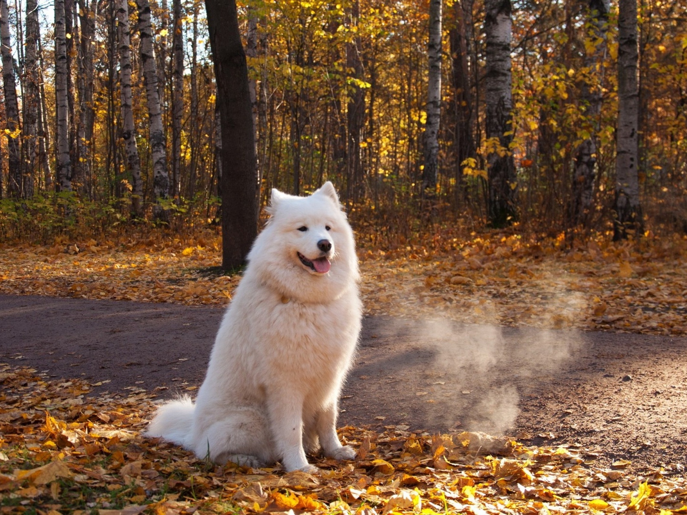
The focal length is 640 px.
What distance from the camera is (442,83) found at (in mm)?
25552

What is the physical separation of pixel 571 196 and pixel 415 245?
3318 mm

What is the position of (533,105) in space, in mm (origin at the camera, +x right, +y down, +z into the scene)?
(3844, -3082, 13095)

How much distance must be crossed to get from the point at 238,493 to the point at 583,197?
1069cm

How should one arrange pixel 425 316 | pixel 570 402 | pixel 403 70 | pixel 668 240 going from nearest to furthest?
pixel 570 402 < pixel 425 316 < pixel 668 240 < pixel 403 70

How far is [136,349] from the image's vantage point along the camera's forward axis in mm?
7037

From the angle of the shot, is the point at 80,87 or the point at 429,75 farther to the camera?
the point at 80,87

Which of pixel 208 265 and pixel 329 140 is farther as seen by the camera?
pixel 329 140

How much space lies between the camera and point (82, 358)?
6734 mm

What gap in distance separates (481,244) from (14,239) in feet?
40.7

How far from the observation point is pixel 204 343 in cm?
723

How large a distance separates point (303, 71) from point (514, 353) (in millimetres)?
11835

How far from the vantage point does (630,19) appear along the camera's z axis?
1192cm

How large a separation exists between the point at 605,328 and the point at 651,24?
1504cm

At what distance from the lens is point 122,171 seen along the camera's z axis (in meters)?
22.3

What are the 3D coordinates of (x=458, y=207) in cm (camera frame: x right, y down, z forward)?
(287, -124, 1603)

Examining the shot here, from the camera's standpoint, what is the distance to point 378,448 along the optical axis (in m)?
4.31

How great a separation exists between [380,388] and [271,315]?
203 cm

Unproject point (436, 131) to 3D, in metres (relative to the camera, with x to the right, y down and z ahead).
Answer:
(2.44, -3.33, 16.98)

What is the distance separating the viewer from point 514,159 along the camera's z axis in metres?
15.1

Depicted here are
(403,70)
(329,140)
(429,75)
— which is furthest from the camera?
(403,70)

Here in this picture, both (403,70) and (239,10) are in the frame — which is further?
(403,70)

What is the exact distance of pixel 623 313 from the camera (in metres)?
7.78
